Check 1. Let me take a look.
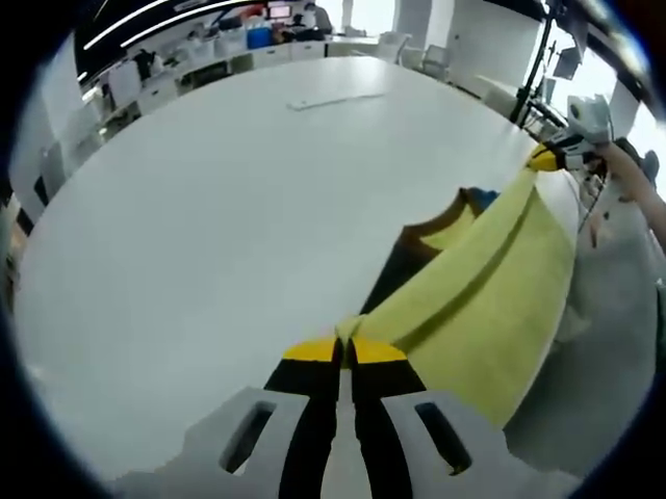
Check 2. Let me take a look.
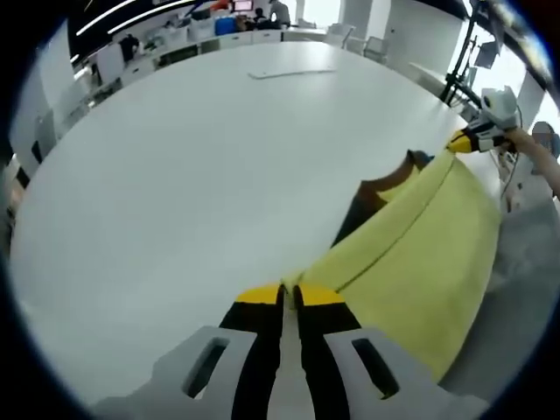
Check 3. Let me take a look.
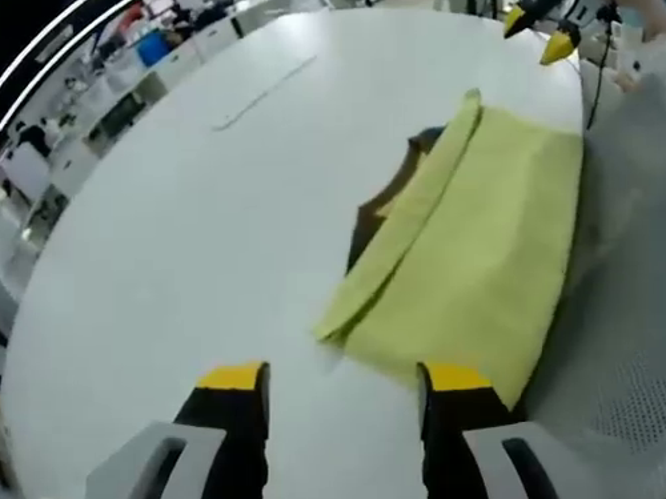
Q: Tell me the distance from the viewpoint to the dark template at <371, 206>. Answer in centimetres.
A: 29.2
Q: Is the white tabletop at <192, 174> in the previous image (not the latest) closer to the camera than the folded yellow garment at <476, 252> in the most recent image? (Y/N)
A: Y
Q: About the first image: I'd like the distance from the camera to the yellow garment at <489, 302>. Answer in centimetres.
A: 16.9
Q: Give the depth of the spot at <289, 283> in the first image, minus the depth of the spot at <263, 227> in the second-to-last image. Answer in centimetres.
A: 3.0
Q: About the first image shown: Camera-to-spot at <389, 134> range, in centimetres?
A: 34.0
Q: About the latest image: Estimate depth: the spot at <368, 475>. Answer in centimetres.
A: 17.1
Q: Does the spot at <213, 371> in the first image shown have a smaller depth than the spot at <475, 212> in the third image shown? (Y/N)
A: Y
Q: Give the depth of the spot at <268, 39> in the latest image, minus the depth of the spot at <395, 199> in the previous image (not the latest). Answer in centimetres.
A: 60.0
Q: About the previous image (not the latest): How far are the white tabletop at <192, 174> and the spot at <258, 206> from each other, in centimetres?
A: 8.7
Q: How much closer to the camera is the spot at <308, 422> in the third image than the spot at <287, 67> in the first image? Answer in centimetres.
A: 44.3
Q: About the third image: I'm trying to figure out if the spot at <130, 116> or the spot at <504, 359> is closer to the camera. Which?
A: spot at <504, 359>
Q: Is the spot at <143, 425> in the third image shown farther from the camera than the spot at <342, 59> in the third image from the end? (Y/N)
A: N
